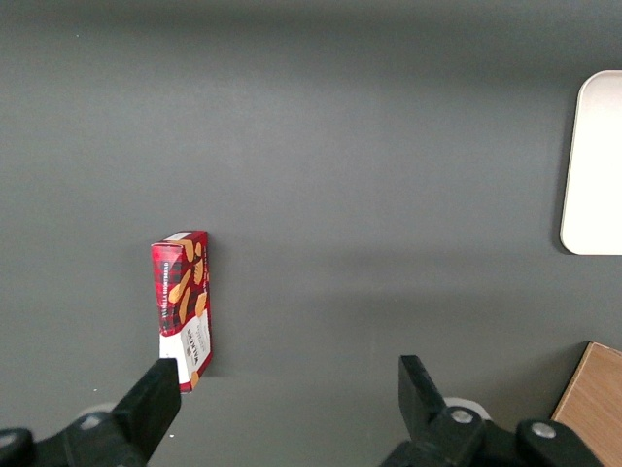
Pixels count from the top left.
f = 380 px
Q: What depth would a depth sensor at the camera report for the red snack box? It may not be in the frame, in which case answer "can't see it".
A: 475 mm
